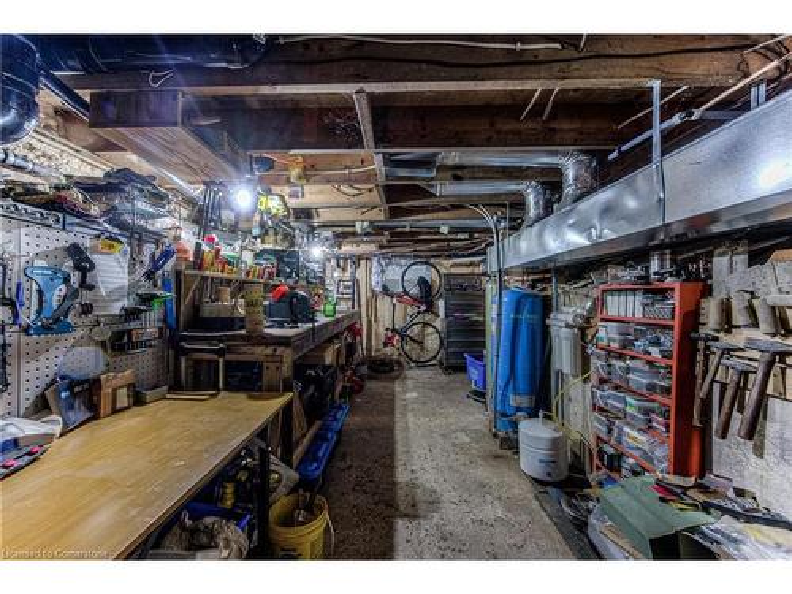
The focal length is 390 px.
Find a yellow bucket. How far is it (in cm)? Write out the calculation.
Position in the image: (301, 534)
Endpoints: (297, 493), (300, 558)
Span in the image = sqrt((300 - 297)**2 + (558 - 493)**2) = 65 px
Physical span ~ 33.5 cm
Depth = focal length * physical span / span in the image = 390 * 33.5 / 65 = 201.0 cm
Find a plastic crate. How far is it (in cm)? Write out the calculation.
Position in the image: (205, 514)
Endpoints: (163, 525), (249, 514)
Span in the image = sqrt((249 - 163)**2 + (525 - 514)**2) = 87 px
Physical span ~ 39.5 cm
Depth = focal length * physical span / span in the image = 390 * 39.5 / 87 = 177.1 cm
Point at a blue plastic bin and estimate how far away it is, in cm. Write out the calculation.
Position in the image: (317, 455)
Endpoints: (303, 479), (331, 431)
Span in the image = sqrt((331 - 303)**2 + (479 - 431)**2) = 56 px
Physical span ~ 40.6 cm
Depth = focal length * physical span / span in the image = 390 * 40.6 / 56 = 282.8 cm
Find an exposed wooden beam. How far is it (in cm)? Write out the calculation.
Position in the image: (463, 68)
Endpoints: (64, 78), (757, 59)
Span in the image = sqrt((757 - 64)**2 + (78 - 59)**2) = 693 px
Physical span ~ 280.7 cm
Depth = focal length * physical span / span in the image = 390 * 280.7 / 693 = 158.0 cm
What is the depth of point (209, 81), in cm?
159.9
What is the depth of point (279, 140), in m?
2.155
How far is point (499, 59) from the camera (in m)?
1.567
